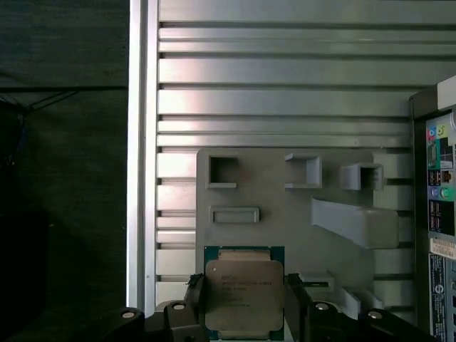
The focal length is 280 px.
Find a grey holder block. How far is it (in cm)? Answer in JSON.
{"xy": [371, 227], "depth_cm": 20.6}
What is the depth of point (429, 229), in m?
0.33
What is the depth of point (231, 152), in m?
0.31
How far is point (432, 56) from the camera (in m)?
0.36
